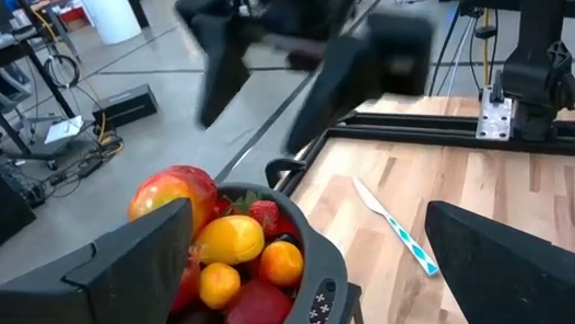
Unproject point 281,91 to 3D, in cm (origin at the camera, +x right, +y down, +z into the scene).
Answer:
(-5.2, -60.1, 299.4)

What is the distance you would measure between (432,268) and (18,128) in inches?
136.31

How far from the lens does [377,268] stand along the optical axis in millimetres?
485

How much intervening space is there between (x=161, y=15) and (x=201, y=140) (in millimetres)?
3765

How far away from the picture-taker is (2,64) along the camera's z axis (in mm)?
2466

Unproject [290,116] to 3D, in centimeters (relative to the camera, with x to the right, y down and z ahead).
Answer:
(1.9, -33.9, 262.7)

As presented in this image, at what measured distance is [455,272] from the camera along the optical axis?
0.307 ft

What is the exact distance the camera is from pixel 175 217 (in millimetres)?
91

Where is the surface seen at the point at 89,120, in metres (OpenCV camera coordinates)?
(-1.777, -0.368, 3.098)

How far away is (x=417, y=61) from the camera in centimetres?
20.7

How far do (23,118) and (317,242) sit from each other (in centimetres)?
353.9

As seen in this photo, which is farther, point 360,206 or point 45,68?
point 45,68

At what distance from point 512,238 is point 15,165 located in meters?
3.488

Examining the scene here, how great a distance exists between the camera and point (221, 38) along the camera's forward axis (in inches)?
9.49

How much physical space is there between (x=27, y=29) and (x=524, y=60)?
320.2 centimetres

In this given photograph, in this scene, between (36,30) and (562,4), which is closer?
(562,4)

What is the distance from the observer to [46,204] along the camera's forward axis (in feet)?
8.033

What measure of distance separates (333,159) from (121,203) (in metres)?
1.952

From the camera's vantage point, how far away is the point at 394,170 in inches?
25.00

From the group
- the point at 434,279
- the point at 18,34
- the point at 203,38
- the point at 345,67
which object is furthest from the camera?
the point at 18,34

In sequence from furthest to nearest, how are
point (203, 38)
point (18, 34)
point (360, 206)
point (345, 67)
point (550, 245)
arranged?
point (18, 34) → point (360, 206) → point (203, 38) → point (345, 67) → point (550, 245)

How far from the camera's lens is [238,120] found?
2767mm

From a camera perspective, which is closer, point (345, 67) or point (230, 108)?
point (345, 67)
